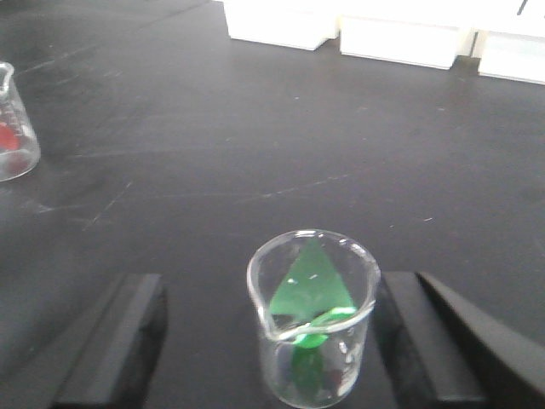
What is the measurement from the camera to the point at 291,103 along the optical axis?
414 millimetres

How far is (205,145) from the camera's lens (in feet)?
1.166

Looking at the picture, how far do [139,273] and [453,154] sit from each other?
24.8 cm

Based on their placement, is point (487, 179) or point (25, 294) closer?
point (25, 294)

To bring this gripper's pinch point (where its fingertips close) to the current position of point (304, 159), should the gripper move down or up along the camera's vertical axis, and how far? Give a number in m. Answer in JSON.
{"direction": "up", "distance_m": 0.055}

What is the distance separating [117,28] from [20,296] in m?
0.516

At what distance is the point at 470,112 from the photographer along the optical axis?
1.266 feet

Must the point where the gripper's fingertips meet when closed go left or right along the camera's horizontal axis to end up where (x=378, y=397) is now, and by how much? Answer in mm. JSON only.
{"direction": "right", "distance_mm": 45}

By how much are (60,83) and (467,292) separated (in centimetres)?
45.6

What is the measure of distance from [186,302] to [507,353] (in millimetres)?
200

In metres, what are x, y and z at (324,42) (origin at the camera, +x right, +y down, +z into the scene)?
(0.069, -0.194, 0.552)

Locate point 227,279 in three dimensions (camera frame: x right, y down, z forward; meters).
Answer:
(-0.024, 0.049, 0.235)

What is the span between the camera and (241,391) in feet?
0.596

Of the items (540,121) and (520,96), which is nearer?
(540,121)

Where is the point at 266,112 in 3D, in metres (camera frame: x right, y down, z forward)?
(-0.005, -0.074, 0.401)

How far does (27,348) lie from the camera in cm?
20.3

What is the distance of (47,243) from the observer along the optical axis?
10.43 inches

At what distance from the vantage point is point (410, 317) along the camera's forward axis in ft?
0.366

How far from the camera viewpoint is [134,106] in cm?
41.9

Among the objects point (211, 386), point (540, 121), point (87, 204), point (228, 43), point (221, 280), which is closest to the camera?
point (211, 386)

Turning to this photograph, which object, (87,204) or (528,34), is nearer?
(87,204)

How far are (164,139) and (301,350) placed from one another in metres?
0.254

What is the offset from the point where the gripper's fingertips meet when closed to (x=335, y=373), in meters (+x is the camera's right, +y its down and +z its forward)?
(0.025, 0.042, 0.046)

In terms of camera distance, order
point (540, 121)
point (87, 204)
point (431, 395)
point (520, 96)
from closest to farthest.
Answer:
1. point (431, 395)
2. point (87, 204)
3. point (540, 121)
4. point (520, 96)

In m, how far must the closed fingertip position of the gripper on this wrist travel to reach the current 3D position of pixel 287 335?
0.041

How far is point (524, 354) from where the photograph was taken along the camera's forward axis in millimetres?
84

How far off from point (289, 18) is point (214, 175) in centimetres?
28.8
